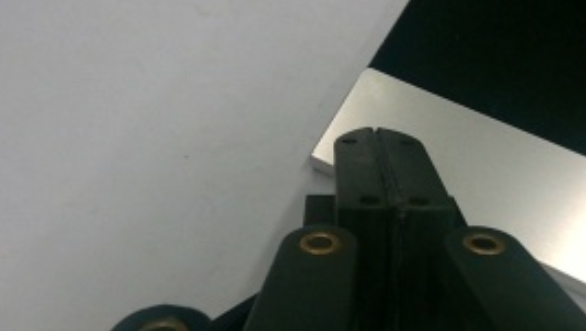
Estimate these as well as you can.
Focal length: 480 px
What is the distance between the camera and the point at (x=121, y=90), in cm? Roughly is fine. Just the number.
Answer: 13
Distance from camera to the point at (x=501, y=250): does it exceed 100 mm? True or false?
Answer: False
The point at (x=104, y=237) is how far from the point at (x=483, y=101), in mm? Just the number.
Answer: 99
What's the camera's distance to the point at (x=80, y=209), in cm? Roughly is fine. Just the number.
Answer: 12
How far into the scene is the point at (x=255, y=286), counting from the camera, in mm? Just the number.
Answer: 105
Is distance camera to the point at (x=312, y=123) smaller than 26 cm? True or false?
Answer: True
